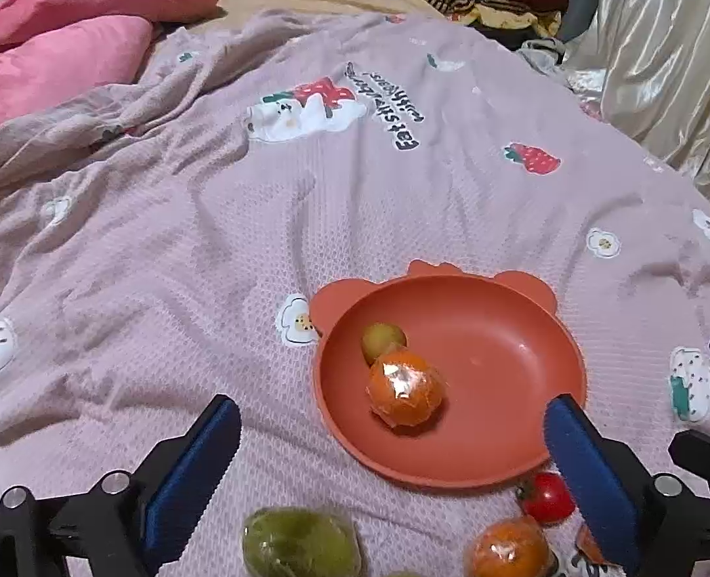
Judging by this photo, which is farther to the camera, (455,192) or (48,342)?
(455,192)

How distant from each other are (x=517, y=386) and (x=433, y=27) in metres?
0.799

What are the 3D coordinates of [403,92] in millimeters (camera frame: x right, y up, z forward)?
(57, 247, 466)

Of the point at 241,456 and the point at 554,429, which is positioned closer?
the point at 554,429

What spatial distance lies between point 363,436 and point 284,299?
3.77 inches

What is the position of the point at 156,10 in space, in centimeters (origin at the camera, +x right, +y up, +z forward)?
(-43.0, 57.6, 62.2)

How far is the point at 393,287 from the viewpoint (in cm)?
24.9

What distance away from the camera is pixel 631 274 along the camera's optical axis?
27.8cm

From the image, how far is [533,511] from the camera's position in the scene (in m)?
0.170

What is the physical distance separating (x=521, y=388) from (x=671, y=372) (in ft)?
0.421

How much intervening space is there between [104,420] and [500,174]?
380mm

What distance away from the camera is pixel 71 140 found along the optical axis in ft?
0.951

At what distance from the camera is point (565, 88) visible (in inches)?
22.42

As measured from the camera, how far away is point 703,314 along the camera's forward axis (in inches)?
10.80

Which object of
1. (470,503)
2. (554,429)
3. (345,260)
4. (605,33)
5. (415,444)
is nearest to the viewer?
(554,429)

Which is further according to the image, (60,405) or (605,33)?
(605,33)

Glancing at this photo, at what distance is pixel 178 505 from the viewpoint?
0.074 meters

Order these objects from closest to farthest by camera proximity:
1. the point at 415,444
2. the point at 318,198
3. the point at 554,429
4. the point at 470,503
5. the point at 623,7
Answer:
the point at 554,429 → the point at 470,503 → the point at 415,444 → the point at 318,198 → the point at 623,7

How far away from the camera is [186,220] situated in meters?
0.271

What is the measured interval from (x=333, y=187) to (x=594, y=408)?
0.833ft

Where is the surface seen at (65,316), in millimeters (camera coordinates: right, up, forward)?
(-185, -16, 209)

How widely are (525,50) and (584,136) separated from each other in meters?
1.153

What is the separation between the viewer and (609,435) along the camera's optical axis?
0.200 metres
